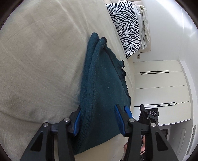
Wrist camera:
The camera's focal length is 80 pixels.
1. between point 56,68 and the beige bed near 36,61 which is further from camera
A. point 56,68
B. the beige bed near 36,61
A.
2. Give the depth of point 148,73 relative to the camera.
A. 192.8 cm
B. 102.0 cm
A.
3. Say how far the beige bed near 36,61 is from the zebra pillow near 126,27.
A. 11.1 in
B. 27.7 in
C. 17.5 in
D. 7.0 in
B.
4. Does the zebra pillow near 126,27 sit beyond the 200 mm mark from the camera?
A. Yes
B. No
A.
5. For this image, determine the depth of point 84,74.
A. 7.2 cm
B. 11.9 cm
B.
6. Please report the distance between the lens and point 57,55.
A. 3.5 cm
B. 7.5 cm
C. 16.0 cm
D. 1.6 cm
B.
